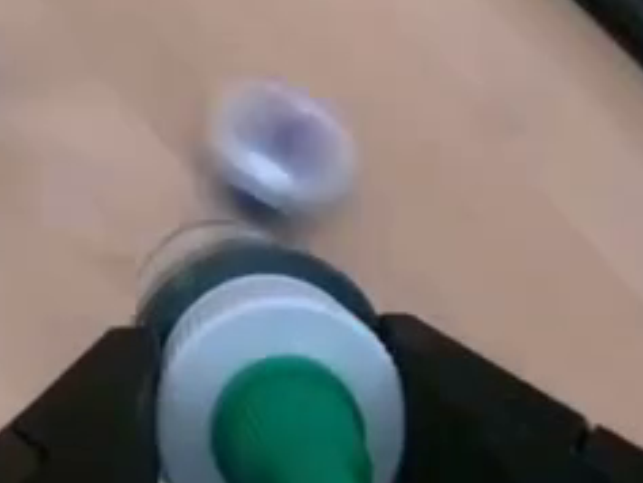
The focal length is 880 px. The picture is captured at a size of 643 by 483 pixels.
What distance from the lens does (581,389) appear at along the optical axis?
318 mm

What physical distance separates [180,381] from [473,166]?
251 mm

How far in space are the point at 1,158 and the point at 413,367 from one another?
0.824 ft

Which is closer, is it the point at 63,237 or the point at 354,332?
the point at 354,332

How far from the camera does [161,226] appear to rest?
0.31 meters

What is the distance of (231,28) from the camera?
0.33 meters

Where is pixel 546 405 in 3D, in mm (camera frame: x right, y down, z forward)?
(20, 15, 83)

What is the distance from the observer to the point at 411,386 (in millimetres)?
93

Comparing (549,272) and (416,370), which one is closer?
(416,370)

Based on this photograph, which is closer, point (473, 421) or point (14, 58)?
point (473, 421)

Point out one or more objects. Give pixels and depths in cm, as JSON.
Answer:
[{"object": "green-tipped food coloring bottle", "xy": [280, 419], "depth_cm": 8.6}]

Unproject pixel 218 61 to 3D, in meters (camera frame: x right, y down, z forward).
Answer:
(-0.040, -0.068, 0.325)

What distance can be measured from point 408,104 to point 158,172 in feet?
0.32

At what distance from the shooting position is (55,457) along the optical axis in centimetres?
6.6

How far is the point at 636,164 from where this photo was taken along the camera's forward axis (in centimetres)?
33.9

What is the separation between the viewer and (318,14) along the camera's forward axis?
33.5cm

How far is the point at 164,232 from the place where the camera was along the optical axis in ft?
1.01

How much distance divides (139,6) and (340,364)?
0.860ft
